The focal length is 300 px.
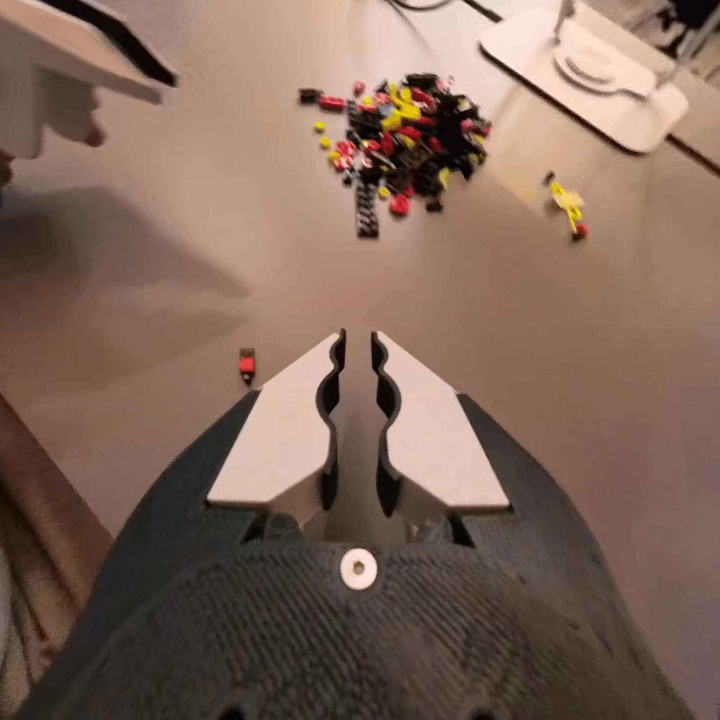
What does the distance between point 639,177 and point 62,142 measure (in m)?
0.50

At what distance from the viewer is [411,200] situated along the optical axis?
0.805 feet

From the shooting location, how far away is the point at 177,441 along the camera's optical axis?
0.527 ft

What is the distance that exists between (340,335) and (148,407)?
119mm

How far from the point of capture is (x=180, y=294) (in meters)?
0.19

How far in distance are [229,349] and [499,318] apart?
18.4 centimetres

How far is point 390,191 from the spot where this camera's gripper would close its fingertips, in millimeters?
155

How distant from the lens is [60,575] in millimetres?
142

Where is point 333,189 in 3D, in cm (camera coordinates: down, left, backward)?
(-13.4, 2.1, -23.7)

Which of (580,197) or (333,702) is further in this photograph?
(580,197)

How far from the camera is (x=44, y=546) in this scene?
0.14 metres

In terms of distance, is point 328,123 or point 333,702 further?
point 328,123

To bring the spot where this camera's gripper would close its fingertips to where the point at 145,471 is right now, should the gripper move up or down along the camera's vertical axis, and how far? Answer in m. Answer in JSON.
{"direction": "down", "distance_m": 0.071}

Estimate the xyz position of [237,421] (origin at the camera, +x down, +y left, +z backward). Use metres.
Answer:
(0.017, 0.034, -0.083)

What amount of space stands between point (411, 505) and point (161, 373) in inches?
6.39

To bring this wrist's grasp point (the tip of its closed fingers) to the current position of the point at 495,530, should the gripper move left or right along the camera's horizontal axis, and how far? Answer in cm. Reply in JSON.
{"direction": "right", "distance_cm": 2.7}

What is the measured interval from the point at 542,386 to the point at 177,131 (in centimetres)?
33.0

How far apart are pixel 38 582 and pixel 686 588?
33.8 centimetres

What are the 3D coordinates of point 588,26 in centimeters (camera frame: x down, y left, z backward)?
(-43.7, -29.8, -39.5)

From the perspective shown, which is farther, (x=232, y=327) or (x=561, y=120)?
(x=561, y=120)

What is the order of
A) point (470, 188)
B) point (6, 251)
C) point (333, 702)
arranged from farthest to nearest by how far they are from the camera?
point (470, 188) > point (6, 251) > point (333, 702)

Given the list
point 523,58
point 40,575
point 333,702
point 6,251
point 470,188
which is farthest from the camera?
point 523,58

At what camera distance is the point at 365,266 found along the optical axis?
21.7 cm

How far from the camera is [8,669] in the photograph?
0.13m

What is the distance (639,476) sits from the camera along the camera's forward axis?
190 millimetres

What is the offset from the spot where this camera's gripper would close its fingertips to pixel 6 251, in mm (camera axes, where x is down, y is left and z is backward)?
(-51, 214, -30)

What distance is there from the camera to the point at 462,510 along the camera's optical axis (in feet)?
0.21
